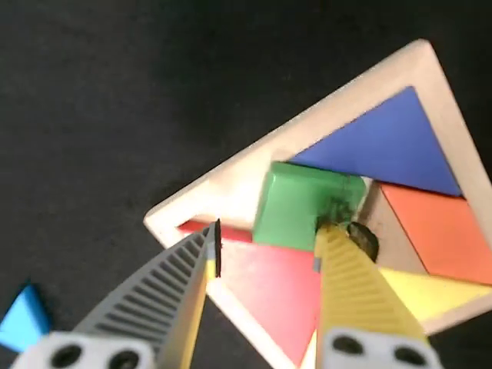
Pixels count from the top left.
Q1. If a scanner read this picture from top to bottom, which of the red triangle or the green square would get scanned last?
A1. the red triangle

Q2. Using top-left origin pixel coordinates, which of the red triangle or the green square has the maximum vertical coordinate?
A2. the red triangle

